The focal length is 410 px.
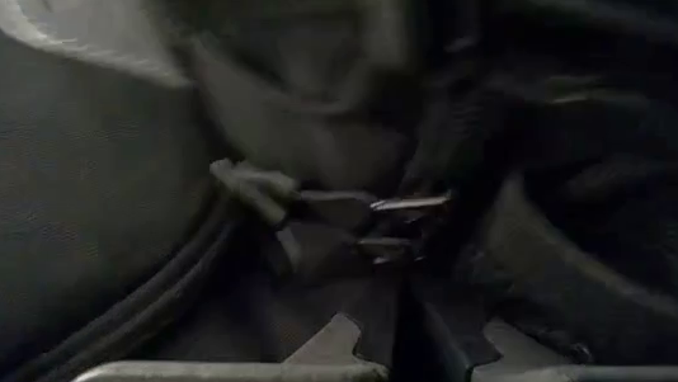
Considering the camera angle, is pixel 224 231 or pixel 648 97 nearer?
pixel 648 97

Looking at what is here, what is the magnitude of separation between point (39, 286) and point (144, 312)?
27 mm

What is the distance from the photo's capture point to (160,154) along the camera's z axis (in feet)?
0.412

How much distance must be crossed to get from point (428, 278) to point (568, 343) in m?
0.032

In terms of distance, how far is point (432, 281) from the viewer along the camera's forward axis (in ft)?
0.293

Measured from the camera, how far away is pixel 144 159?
0.409 feet

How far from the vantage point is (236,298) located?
0.123 meters

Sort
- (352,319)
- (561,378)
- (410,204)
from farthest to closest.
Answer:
(410,204), (352,319), (561,378)

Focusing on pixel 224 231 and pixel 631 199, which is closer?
pixel 631 199

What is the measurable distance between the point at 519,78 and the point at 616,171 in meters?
0.029

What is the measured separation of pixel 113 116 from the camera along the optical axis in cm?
12.4

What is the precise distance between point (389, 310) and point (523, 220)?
0.033 meters

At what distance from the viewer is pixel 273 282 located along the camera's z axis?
124 millimetres

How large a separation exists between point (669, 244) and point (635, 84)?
0.033m

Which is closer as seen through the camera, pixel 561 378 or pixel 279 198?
pixel 561 378

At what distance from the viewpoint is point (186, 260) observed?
12.0 centimetres

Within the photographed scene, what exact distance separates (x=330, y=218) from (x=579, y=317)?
0.064 meters

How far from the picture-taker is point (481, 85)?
0.089 metres

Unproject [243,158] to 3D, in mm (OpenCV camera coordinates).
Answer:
(-29, -10, 128)

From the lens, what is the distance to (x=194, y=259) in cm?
12.1

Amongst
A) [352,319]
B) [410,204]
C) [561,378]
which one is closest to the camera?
[561,378]

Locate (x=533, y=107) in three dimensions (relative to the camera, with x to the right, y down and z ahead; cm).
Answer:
(4.2, -1.8, 8.6)

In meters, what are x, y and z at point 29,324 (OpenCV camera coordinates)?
(-0.078, 0.034, 0.106)
